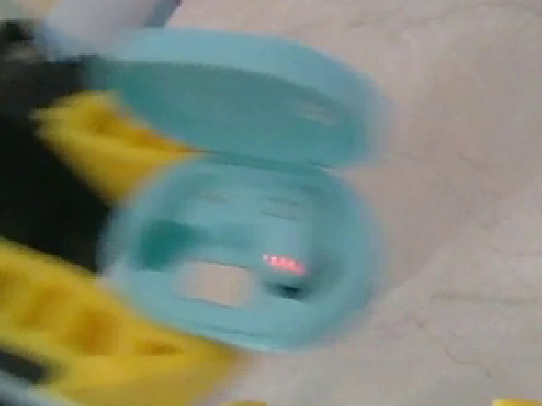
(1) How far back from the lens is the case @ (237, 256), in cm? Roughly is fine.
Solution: approx. 15 centimeters
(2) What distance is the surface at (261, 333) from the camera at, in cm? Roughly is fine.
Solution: approx. 14 centimeters
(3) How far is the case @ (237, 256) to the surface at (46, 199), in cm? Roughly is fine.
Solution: approx. 8 centimeters
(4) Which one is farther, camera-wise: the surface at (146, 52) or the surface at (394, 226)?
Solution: the surface at (394, 226)
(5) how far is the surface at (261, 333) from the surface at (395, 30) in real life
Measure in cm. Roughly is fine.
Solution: approx. 41 centimeters
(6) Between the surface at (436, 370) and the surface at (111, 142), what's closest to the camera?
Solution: the surface at (111, 142)
